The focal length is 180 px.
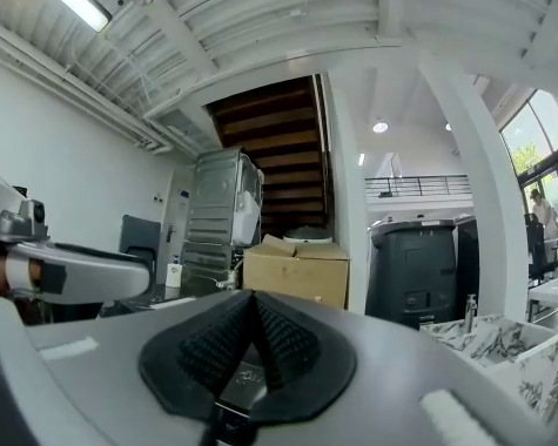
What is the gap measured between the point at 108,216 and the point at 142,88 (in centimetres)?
174.4

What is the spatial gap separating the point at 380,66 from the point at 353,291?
5.762ft

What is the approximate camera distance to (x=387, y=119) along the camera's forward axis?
458.8cm

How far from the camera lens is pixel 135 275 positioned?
0.090m

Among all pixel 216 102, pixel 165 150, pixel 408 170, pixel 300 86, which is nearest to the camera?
pixel 300 86

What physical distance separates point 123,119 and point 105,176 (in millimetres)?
823

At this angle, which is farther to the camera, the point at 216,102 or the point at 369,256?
the point at 216,102

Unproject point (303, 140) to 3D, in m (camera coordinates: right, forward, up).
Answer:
(0.300, 1.920, 0.944)

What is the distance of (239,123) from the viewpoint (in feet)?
6.331

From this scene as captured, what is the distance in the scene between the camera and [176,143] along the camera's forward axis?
225.4 cm

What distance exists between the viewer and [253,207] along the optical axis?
1524 mm

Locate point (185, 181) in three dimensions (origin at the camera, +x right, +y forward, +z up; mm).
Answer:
(-1794, 3047, 786)

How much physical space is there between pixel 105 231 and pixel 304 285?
2.534 metres

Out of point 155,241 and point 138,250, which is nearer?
point 138,250

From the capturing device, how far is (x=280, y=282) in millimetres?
861

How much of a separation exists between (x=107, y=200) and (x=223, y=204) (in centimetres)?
187.7

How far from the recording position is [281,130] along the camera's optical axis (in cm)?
193.8

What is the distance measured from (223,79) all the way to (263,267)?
1.662 m

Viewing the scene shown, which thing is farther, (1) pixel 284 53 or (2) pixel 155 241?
(2) pixel 155 241

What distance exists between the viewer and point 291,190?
8.370ft

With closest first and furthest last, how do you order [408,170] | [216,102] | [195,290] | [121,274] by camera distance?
[121,274]
[195,290]
[216,102]
[408,170]

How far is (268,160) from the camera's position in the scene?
2233mm

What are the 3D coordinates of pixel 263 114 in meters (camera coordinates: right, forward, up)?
(-0.153, 1.839, 1.261)
